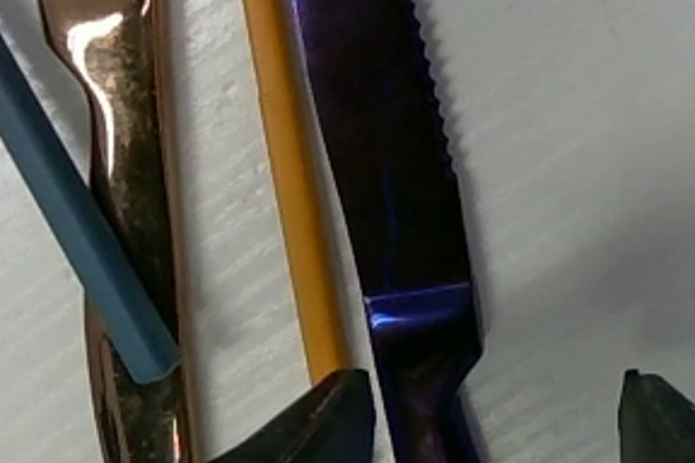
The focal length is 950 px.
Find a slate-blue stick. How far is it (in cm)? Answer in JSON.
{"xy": [143, 338], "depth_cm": 15.1}
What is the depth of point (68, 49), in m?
0.15
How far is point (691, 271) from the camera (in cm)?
15.3
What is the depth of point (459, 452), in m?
0.16
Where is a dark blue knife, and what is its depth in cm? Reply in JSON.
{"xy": [358, 25], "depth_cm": 14.4}
